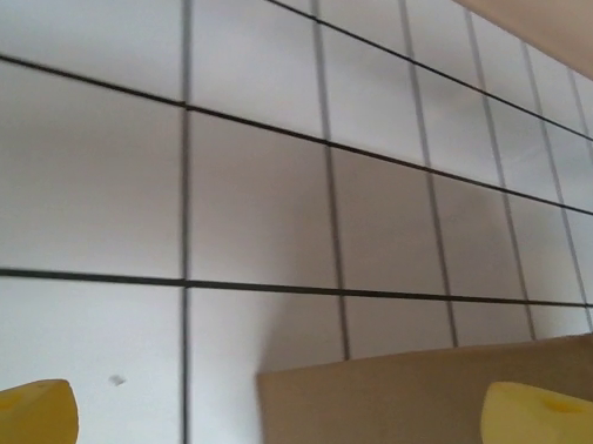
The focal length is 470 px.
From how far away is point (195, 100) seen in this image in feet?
0.86

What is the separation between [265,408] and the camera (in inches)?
9.01

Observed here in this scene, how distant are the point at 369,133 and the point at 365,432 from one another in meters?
0.22

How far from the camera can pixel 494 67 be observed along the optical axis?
1.580ft

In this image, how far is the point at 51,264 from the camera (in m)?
0.20

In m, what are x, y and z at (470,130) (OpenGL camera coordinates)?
(0.153, 0.080, -0.419)

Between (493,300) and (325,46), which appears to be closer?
(325,46)

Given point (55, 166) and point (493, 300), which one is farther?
point (493, 300)

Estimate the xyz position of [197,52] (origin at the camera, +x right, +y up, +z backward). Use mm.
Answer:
(-58, 100, -273)

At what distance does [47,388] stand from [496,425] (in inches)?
3.37

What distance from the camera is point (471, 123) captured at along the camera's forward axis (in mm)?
425

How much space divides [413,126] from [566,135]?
0.26 metres

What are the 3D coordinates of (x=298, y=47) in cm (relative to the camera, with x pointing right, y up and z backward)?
(0.1, 12.1, -32.5)

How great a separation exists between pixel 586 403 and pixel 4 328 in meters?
0.19

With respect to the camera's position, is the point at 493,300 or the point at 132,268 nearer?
the point at 132,268

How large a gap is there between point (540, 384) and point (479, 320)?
0.24 metres

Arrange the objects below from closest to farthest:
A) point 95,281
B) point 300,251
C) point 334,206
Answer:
point 95,281 < point 300,251 < point 334,206

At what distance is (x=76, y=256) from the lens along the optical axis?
0.20 m

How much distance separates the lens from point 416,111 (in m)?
0.38

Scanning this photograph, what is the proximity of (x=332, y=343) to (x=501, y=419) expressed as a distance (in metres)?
0.18

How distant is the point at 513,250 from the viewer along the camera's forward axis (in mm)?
405

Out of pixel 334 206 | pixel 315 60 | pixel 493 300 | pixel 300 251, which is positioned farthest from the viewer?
pixel 493 300

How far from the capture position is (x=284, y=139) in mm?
293
